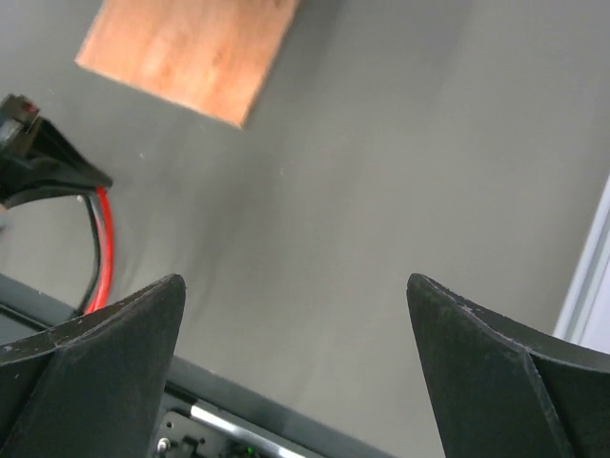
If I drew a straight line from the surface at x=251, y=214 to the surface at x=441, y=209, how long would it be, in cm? about 21.7 cm
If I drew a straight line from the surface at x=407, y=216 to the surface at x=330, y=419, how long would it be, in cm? about 24.1 cm
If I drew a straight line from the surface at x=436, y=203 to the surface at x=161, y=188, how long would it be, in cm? about 31.9 cm
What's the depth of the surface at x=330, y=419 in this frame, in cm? about 40.8 cm
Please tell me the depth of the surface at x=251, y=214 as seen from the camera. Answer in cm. about 43.2 cm
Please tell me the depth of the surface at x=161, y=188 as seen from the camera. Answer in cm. about 44.0 cm
